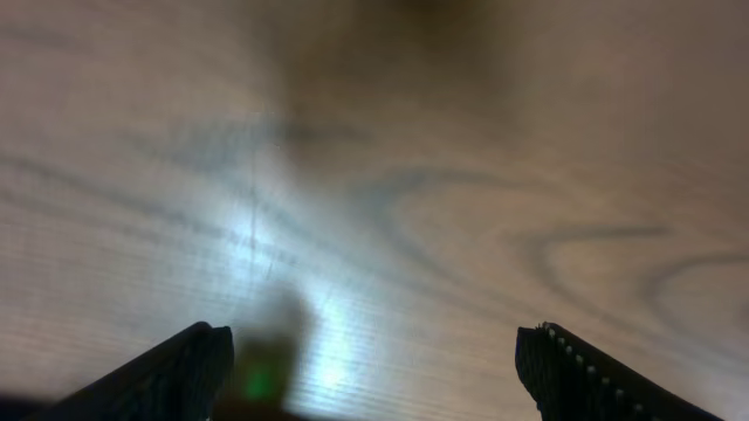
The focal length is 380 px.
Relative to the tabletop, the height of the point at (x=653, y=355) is 0 centimeters.
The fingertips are 13 centimeters off the tabletop.
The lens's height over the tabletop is 22 centimeters.
